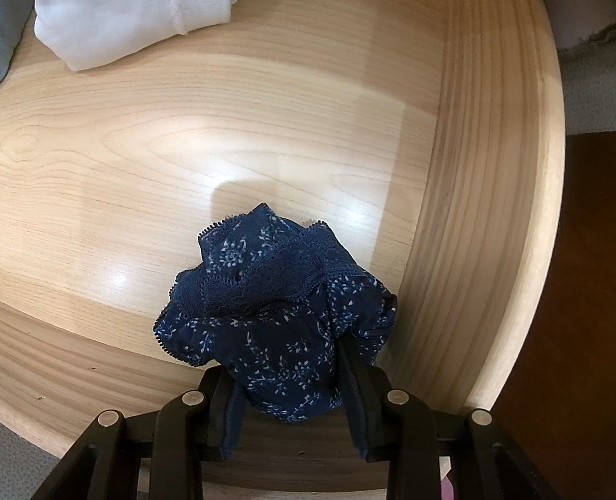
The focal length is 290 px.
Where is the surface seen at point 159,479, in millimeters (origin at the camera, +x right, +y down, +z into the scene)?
(-31, 49, 41)

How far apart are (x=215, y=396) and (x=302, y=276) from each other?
0.049m

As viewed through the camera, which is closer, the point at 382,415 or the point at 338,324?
the point at 382,415

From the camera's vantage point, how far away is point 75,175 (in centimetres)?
11.5

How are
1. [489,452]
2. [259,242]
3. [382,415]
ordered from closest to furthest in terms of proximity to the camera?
[489,452] < [382,415] < [259,242]

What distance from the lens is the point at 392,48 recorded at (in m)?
0.122

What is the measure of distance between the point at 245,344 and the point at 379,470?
89mm

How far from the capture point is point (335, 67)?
0.122m

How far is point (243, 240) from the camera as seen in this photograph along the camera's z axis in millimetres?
99

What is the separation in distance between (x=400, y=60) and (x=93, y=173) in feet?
0.565

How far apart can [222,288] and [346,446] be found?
0.093 meters

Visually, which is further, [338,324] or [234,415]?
[338,324]

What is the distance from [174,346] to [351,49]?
0.154 meters

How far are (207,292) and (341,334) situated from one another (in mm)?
50

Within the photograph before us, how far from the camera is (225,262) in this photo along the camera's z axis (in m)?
0.096

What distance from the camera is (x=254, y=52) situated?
11.5 centimetres

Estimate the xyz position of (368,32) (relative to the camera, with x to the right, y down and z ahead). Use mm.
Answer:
(33, -115, 118)

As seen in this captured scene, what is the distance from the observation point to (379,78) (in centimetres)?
12.6

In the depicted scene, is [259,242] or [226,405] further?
[259,242]

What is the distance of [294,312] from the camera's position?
0.299ft

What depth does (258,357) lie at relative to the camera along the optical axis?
81mm

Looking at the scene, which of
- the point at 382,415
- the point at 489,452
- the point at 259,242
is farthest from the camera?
the point at 259,242

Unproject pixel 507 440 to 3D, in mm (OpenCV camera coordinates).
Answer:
(57, 51, 53)
